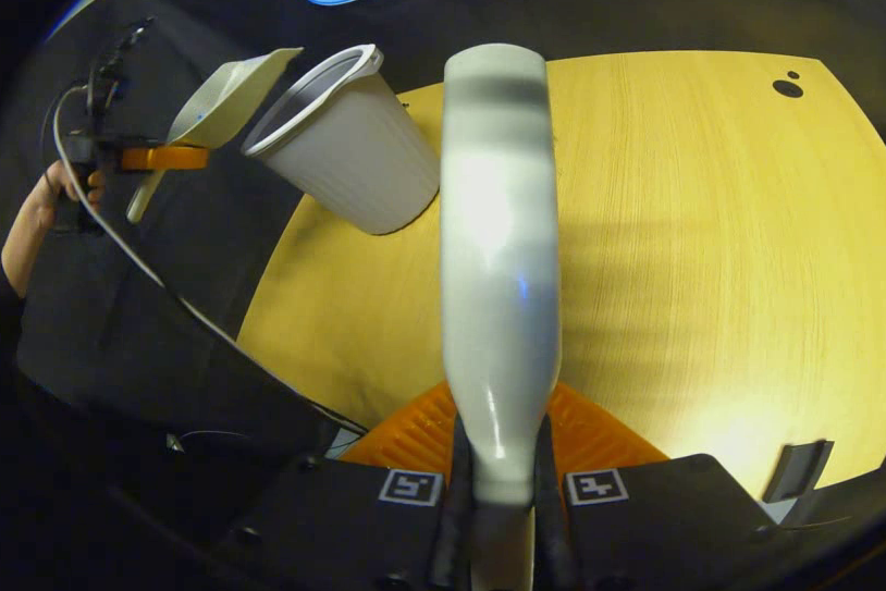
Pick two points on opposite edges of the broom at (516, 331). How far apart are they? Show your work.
True span ~ 3.6 cm
Opposite edges: (442, 333), (559, 331)
Span in pixels = sqrt((559 - 442)**2 + (333 - 331)**2) = 117 px
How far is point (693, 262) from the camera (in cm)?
29.1
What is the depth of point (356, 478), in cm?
6.2
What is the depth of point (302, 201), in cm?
66.5
